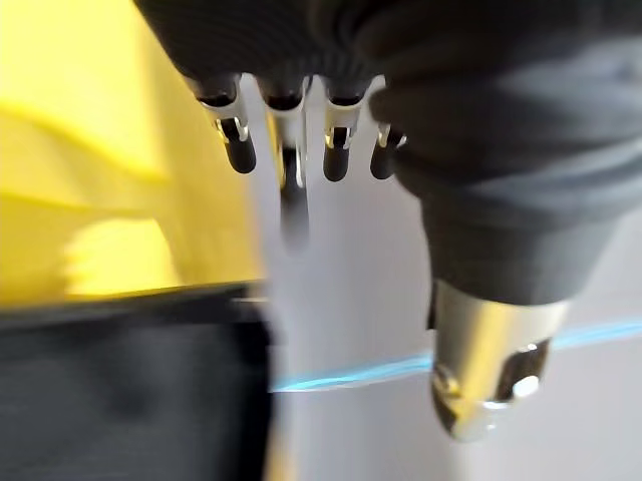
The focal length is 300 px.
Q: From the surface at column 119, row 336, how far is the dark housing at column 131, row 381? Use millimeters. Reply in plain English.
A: Measured point to point, the surface at column 119, row 336 and the dark housing at column 131, row 381 are 16 mm apart.
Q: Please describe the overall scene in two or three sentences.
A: A robotic hand with black and metallic fingers extends from the top and right of the view over a pale grey surface. A bright yellow area fills the upper left, with a black object below it, and a light blue line crosses the pale surface. The background is blurred.
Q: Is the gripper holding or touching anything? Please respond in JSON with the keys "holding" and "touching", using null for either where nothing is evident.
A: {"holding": null, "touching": null}
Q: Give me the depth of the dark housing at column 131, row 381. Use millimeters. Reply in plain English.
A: The estimated depth of the dark housing at column 131, row 381 from the camera is 98 mm.
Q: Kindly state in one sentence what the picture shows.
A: The picture shows a close view of a black and silver robotic hand above a blurred pale surface, with yellow and black objects to the left and a light blue line running across the surface.
